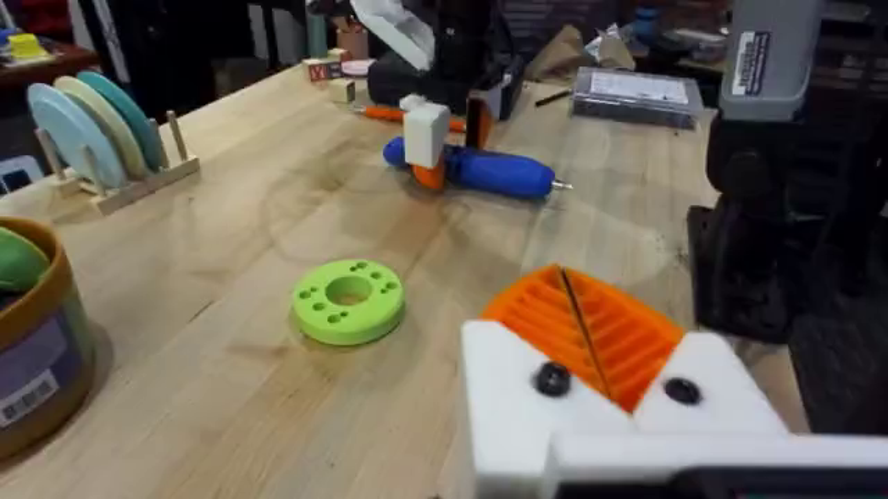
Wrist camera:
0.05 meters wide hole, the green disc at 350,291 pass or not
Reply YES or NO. NO
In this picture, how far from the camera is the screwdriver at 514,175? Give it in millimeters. ~551 millimeters
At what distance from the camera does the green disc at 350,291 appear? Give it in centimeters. ~42.0 centimeters
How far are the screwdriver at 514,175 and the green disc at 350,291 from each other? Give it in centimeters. ~23.5 centimeters
